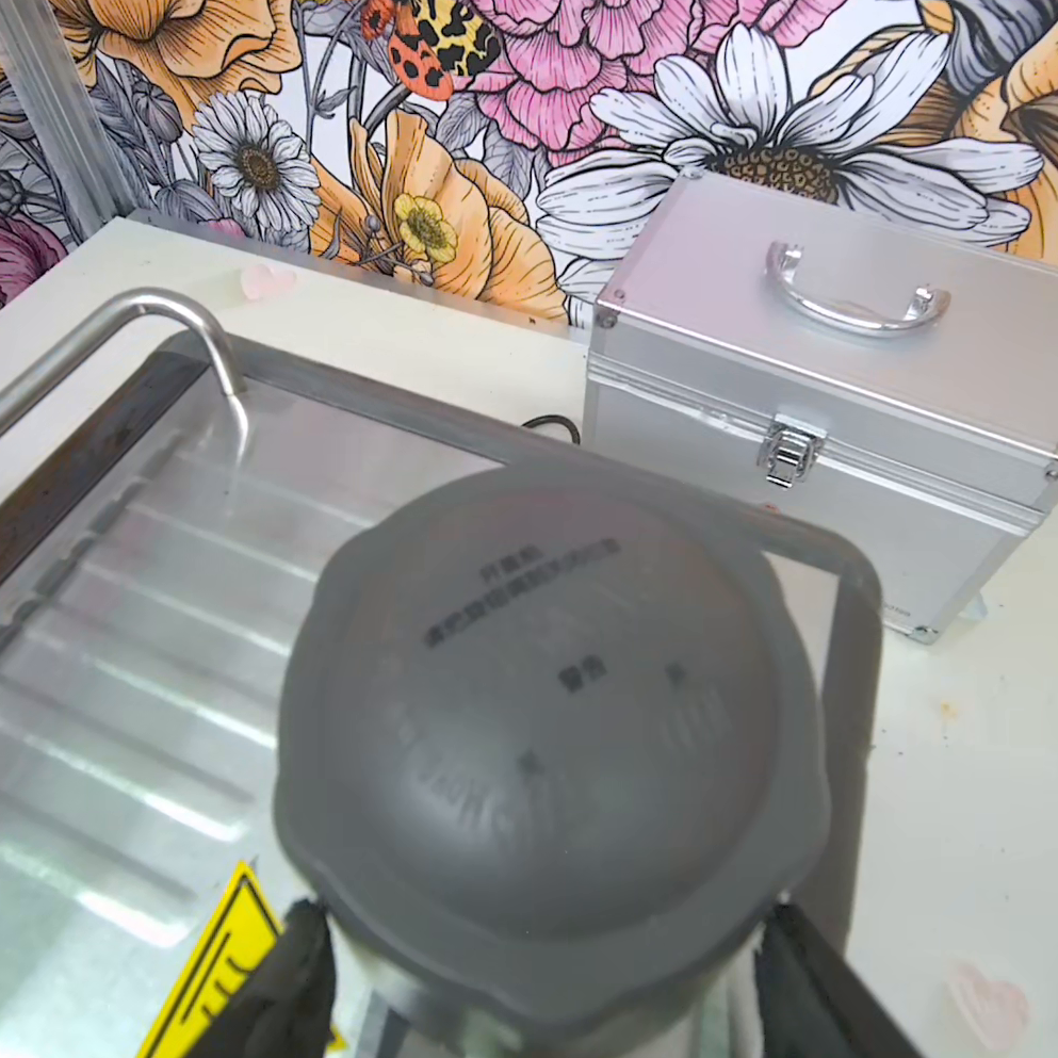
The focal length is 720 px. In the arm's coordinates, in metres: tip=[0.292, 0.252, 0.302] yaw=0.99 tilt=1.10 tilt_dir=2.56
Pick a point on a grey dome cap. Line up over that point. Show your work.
Grey dome cap: at (537, 742)
Going straight down, the gripper lands at: (541, 1051)
Error right in the picture: about -0.002 m
Error up in the picture: about 0.016 m
Picture right, in the arm's axes = (cos(yaw), sin(yaw)) = (cos(0.99), sin(0.99)) = (0.549, 0.836)
Picture up, in the arm's axes = (-sin(yaw), cos(yaw)) = (-0.836, 0.549)
Move = error right * picture right + error up * picture up = -0.002 * (0.549, 0.836) + 0.016 * (-0.836, 0.549) = (-0.014, 0.007) m
Target = tip + move = (0.292, 0.252) + (-0.014, 0.007) = (0.278, 0.259) m
Distance to move = sqrt((-0.014)^2 + 0.007^2) = 0.016 m
Already lined up (within 0.02 m)? 0.016 < 0.02, so yes
